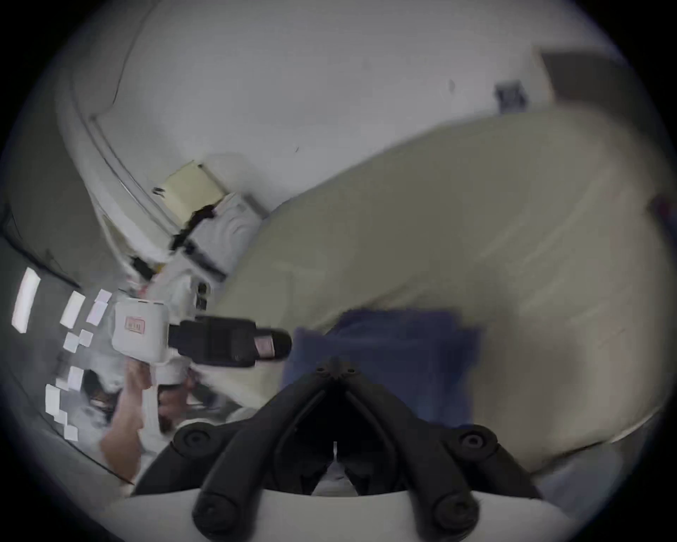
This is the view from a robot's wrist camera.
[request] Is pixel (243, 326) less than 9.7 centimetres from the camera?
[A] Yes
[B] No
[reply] B
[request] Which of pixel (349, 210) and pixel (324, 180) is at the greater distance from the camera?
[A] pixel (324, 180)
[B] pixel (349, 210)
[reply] A
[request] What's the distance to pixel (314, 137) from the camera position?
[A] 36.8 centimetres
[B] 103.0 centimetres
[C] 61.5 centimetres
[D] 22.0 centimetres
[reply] B
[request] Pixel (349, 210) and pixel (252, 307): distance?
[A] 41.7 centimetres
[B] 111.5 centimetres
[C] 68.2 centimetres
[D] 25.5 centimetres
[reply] A
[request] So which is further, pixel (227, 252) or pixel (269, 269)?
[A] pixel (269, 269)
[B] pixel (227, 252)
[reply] B
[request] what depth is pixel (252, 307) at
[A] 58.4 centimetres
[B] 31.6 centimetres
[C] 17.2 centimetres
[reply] A
